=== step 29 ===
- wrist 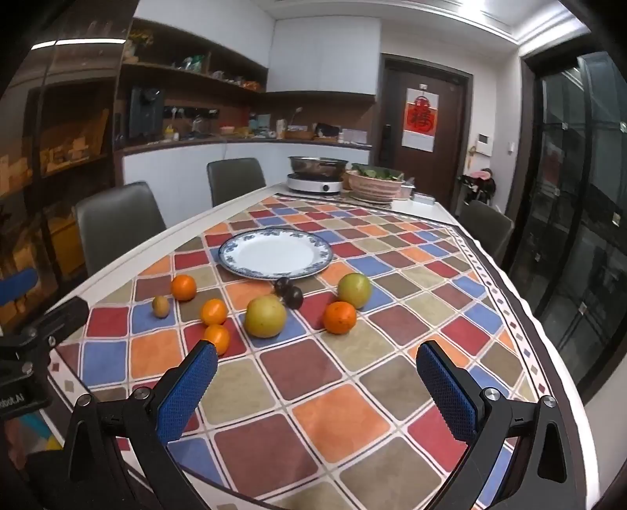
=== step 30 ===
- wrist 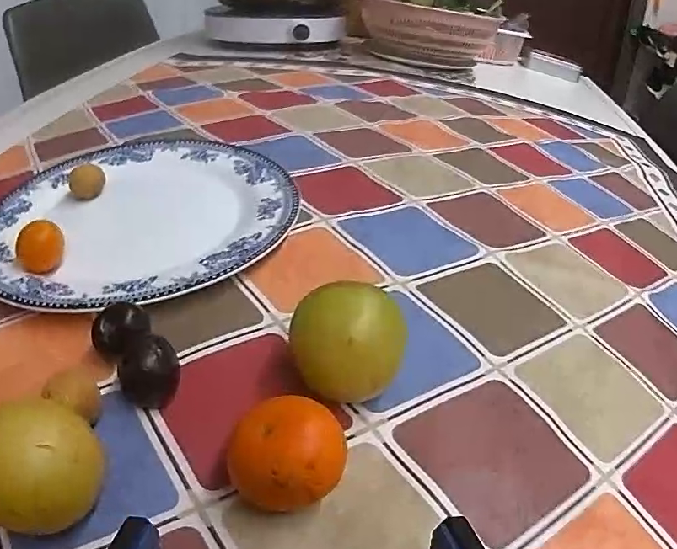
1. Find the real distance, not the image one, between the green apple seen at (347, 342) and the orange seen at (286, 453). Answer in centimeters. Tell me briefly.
Roughly 5.2cm in a straight line.
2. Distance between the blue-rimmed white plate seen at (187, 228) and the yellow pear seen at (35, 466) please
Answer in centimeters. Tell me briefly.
Roughly 20.4cm.
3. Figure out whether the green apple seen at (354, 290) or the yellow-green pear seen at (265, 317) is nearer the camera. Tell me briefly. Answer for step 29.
the yellow-green pear
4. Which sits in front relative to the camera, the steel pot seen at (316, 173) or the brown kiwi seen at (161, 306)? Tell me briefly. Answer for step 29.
Should be the brown kiwi.
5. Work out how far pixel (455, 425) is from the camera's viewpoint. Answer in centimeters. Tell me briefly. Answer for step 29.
I'd say 6.2cm.
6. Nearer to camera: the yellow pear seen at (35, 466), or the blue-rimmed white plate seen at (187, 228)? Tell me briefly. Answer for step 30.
the yellow pear
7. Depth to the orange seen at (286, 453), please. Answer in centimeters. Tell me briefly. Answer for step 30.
Looks like 15.7cm.
